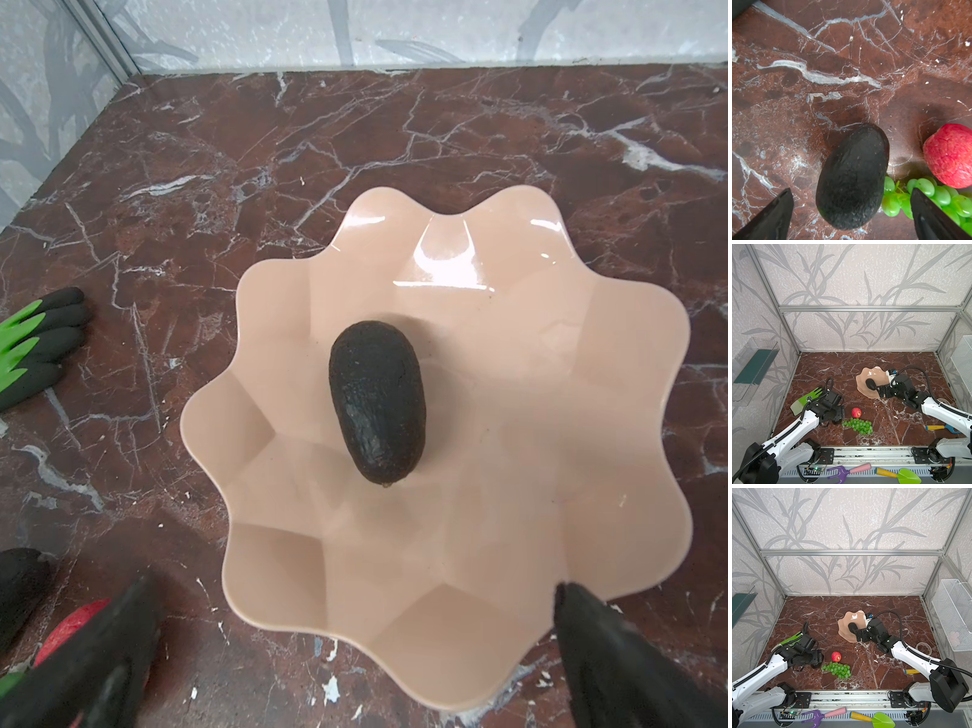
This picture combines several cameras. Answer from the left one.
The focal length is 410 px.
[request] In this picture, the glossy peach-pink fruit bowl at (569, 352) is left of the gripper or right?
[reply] Going by the photo, right.
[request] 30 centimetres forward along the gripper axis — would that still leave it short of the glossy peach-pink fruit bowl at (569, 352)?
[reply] No
